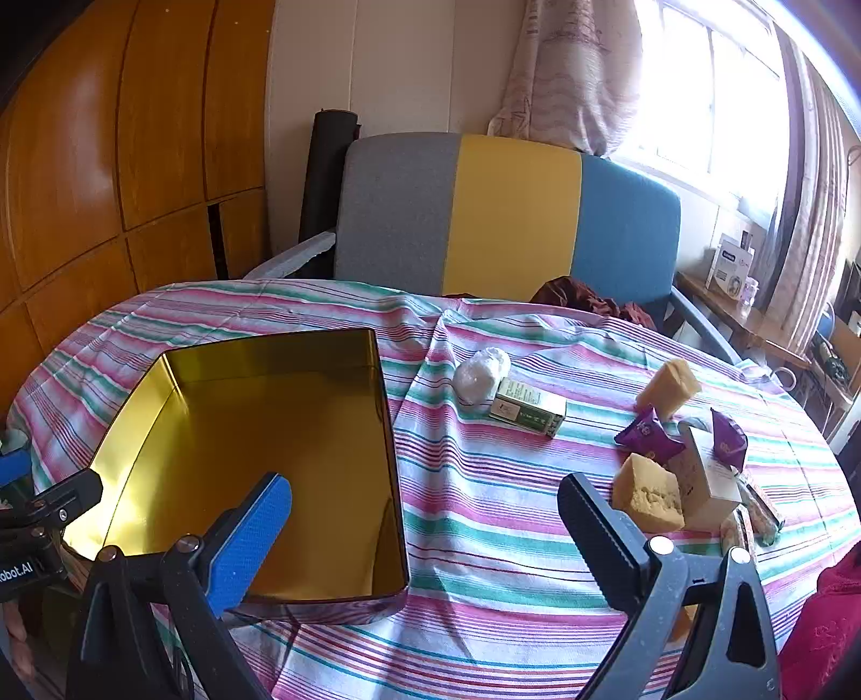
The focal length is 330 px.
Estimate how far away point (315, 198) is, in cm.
102.1
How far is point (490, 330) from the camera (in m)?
0.469
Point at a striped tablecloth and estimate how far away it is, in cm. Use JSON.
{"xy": [512, 511], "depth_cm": 24.1}
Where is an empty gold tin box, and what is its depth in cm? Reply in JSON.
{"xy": [268, 458], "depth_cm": 27.1}
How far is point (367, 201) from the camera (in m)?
0.943
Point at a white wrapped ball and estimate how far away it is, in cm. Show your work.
Position in the image: (481, 373)
Edges: (462, 404), (496, 347)
Size in the image = sqrt((496 - 462)^2 + (404 - 347)^2) = 66 px
True size ≈ 7.3 cm
Distance = focal length * true size / size in the image = 330 * 7.3 / 66 = 36.5 cm
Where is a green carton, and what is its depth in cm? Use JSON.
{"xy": [530, 413], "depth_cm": 30.7}
